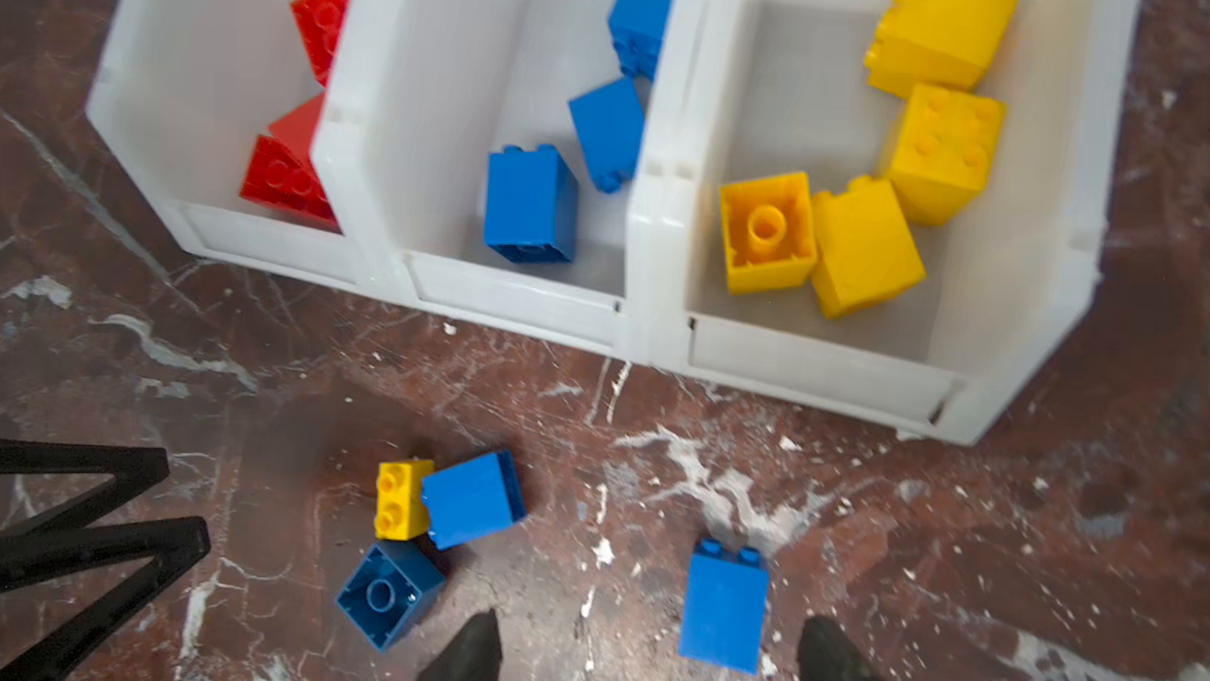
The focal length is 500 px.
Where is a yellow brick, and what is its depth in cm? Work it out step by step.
Location: (868, 268)
Edge pixels: (837, 195), (878, 302)
Span in pixels = √((878 - 837)² + (302 - 195)²) = 115 px
Physical span ≈ 4.1 cm
Depth = focal length × physical span / span in pixels = 500 × 4.1 / 115 = 17.8 cm
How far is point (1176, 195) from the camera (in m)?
0.202
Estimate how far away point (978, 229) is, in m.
0.185
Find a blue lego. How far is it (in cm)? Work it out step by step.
Location: (726, 596)
Edge pixels: (686, 599), (765, 611)
Span in pixels = √((765 - 686)² + (611 - 599)²) = 80 px
Physical span ≈ 3.2 cm
Depth = focal length × physical span / span in pixels = 500 × 3.2 / 80 = 20.0 cm
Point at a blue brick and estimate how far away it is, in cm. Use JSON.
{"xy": [393, 586], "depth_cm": 22.1}
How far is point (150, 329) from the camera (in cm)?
28.2
